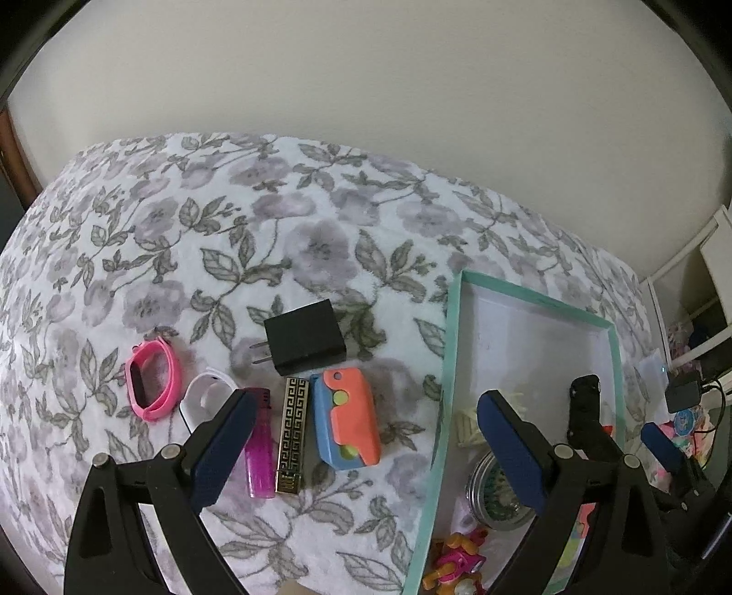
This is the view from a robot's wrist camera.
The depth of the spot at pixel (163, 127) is 32.5 cm.
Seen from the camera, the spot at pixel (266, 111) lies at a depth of 31.3 cm.
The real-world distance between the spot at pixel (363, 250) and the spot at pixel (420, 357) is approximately 11.0 cm.
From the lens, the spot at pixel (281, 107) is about 30.7 cm away.
